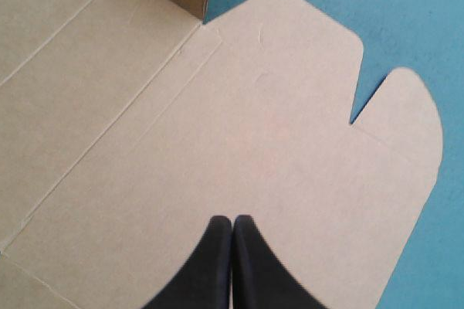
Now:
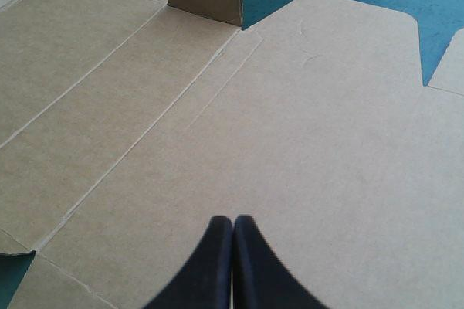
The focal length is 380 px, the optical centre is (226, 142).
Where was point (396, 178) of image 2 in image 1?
[305, 211]
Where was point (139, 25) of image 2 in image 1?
out of view
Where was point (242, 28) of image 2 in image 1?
[204, 23]
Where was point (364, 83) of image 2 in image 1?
[302, 112]
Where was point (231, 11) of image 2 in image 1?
[195, 2]
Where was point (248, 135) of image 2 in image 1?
[196, 153]
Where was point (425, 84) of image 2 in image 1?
[350, 123]
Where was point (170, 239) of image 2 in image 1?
[119, 249]
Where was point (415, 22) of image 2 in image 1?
[362, 48]
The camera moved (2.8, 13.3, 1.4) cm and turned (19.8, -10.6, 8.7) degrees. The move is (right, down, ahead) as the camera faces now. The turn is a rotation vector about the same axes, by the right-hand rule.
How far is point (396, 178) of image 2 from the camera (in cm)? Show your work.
In image 1: (305, 211)
Lens distortion: small
With the camera's turn undone = (305, 211) rotated by (-19.8, 10.6, -8.7) degrees = (422, 350)
Disparity in y = 350 − 178 = 172 px
Pixels from centre = 350 − 142 = 208 px
Depth = (focal length × move down − pixels from centre × move ahead) / disparity = (380 × 13.3 − 208 × 1.4) / 172 = (5054 − 291.2) / 172 = 4762.8 / 172 = 27.7 cm
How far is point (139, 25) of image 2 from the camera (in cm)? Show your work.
In image 1: out of view, so can't triangulate
Depth ≈ 41.3 cm
